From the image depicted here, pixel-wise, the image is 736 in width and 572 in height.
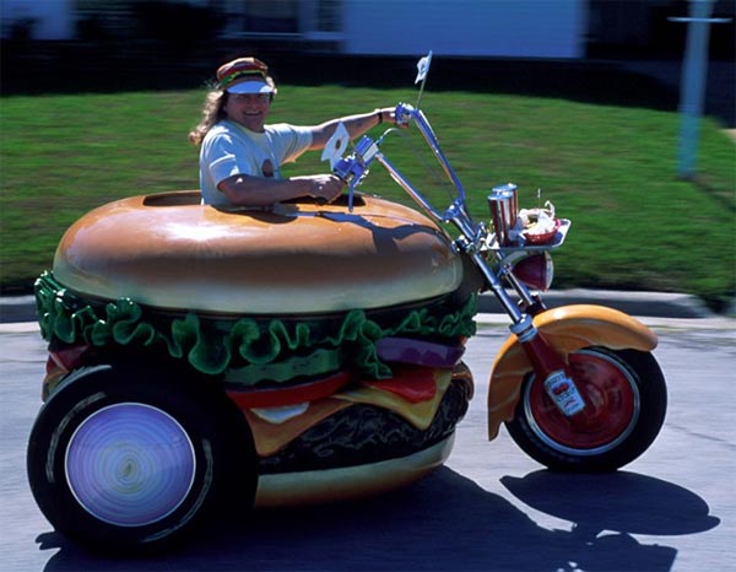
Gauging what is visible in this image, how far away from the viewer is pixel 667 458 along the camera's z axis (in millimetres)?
5457

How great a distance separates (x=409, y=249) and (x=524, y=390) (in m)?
0.87

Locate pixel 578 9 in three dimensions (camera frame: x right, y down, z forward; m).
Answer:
(2.50, -3.28, 15.41)

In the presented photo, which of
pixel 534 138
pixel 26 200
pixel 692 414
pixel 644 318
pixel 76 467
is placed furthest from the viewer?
pixel 534 138

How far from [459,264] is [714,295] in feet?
10.8

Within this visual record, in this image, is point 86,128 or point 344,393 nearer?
point 344,393

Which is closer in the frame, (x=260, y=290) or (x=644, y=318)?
(x=260, y=290)

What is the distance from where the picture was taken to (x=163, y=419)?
4.35 meters

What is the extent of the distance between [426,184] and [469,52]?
20.2 feet

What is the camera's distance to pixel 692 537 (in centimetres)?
465

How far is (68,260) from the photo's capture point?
4703mm

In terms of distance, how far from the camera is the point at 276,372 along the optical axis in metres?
4.41

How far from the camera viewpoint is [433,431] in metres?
4.74

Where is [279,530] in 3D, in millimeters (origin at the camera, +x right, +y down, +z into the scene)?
(-319, 878, 4656)

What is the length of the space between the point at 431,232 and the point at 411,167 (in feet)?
17.1

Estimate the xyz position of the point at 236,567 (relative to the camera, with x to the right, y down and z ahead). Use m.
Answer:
(-0.44, 0.94, 4.36)

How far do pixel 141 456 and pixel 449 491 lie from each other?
1314mm

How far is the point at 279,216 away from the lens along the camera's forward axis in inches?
185

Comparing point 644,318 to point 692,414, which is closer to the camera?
point 692,414

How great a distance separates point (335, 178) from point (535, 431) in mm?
1308

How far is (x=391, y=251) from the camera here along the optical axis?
4.58 meters

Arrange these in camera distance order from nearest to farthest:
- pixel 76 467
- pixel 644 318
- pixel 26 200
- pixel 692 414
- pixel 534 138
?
pixel 76 467 < pixel 692 414 < pixel 644 318 < pixel 26 200 < pixel 534 138

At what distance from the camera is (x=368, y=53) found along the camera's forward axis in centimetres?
1552
